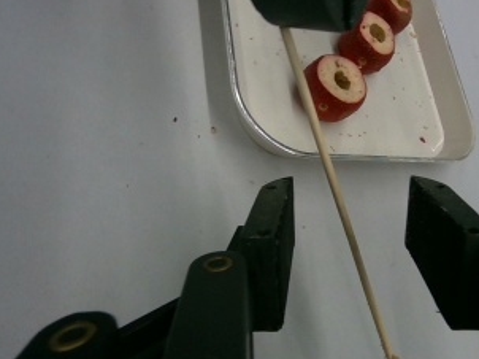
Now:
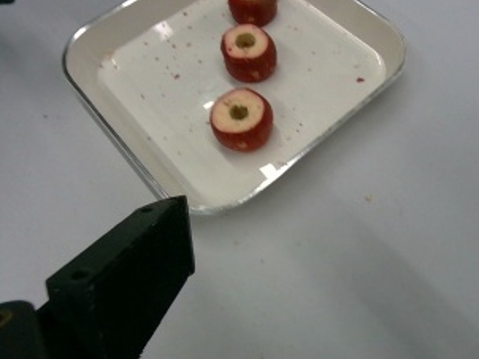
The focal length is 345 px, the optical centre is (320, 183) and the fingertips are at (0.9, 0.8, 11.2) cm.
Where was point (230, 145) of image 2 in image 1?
[315, 99]
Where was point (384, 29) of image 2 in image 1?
[464, 121]
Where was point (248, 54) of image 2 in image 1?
[373, 44]
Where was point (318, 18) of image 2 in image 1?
[419, 67]
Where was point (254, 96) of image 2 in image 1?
[361, 80]
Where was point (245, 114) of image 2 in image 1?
[346, 87]
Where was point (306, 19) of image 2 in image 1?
[412, 60]
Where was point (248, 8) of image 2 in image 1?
[388, 11]
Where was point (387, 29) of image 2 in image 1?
[467, 123]
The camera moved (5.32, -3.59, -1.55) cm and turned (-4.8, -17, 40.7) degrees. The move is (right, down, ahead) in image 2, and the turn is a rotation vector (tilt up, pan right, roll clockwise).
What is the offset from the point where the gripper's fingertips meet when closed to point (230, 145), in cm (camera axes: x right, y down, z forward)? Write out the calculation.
Match in image 1: (315, 99)
Lens distortion: small
With the camera's turn undone = (315, 99) rotated by (4.8, 17, -40.7) degrees = (345, 58)
Disparity in x = 345 − 230 = 115 px
Pixels from centre = 345 − 320 = 25 px
Depth = (focal length × move right − pixels from centre × move ahead) / disparity = (345 × 5.32 − 25 × (-1.55)) / 115 = (1835.4 − (-38.75)) / 115 = 1874.15 / 115 = 16.3 cm
Right of the camera = (x − centre x) × depth / focal length = (230 − 320) × 16.3 / 345 = -4.3 cm
Down from the camera = (y − centre y) × depth / focal length = (145 − 183) × 16.3 / 345 = -1.8 cm
From the fingertips = (right, down, depth) − fingertips = (-4.3, -1.8, 16.3) − (0.9, 0.8, 11.2) = (-5.2, -2.6, 5.1) cm
If I closed now, would that point be between the fingertips? no
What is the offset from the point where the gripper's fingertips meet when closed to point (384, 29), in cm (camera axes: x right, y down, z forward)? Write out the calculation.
Match in image 1: (464, 121)
Lens distortion: small
With the camera's turn undone = (464, 121) rotated by (4.8, 17, -40.7) degrees = (494, -54)
Disparity in x = 494 − 384 = 110 px
Pixels from centre = 494 − 320 = 174 px
Depth = (focal length × move right − pixels from centre × move ahead) / disparity = (345 × 5.32 − 174 × (-1.55)) / 110 = (1835.4 − (-269.7)) / 110 = 2105.1 / 110 = 19.1 cm
Right of the camera = (x − centre x) × depth / focal length = (384 − 320) × 19.1 / 345 = 3.5 cm
Down from the camera = (y − centre y) × depth / focal length = (29 − 183) × 19.1 / 345 = -8.5 cm
From the fingertips = (right, down, depth) − fingertips = (3.5, -8.5, 19.1) − (0.9, 0.8, 11.2) = (2.6, -9.3, 7.9) cm
If I closed now, would that point be between the fingertips? no
